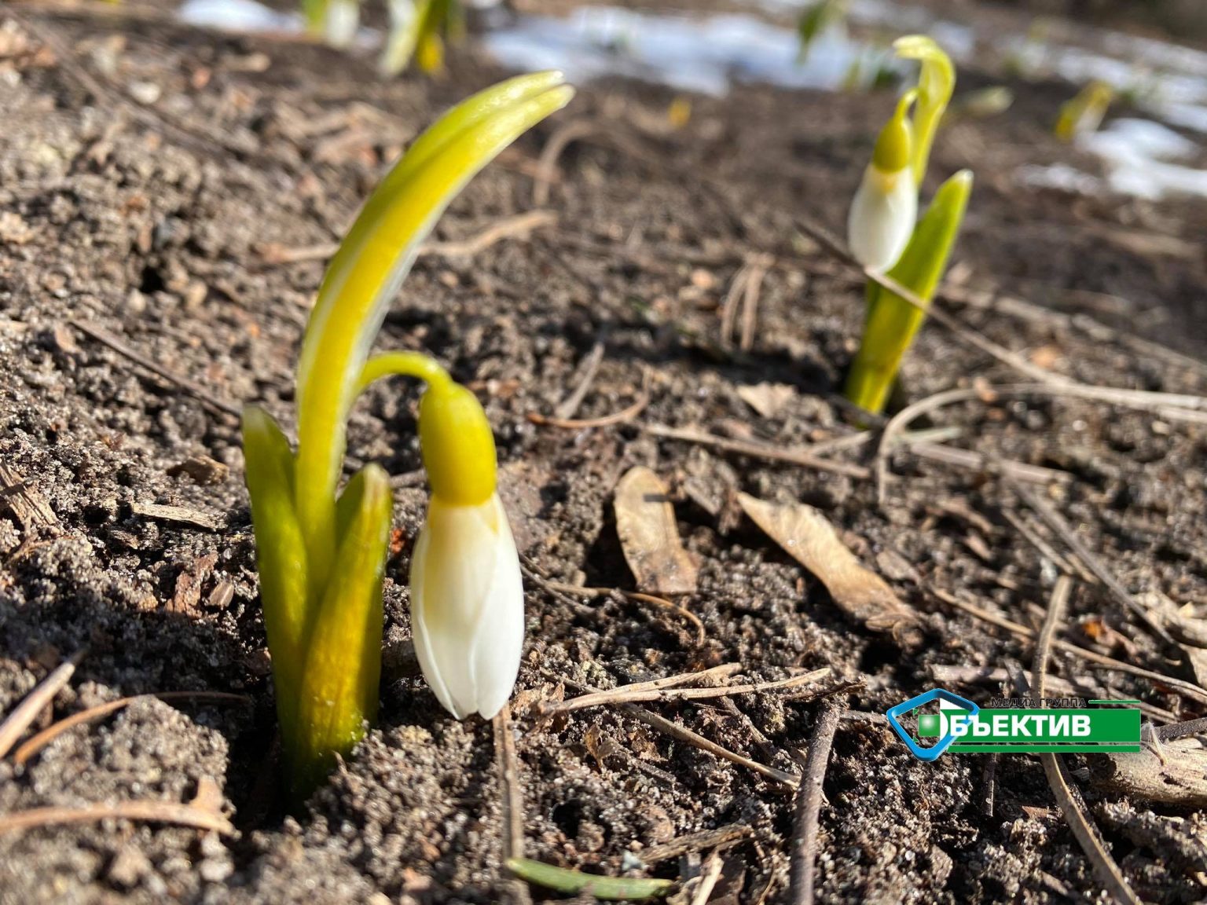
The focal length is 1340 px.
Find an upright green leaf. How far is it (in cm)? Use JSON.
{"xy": [387, 272], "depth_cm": 9.2}
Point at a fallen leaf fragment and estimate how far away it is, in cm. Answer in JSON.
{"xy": [834, 566], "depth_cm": 13.7}
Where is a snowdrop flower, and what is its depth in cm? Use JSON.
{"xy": [464, 562], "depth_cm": 9.6}
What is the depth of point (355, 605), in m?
0.098
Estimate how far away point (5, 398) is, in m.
0.123
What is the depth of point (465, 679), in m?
0.101
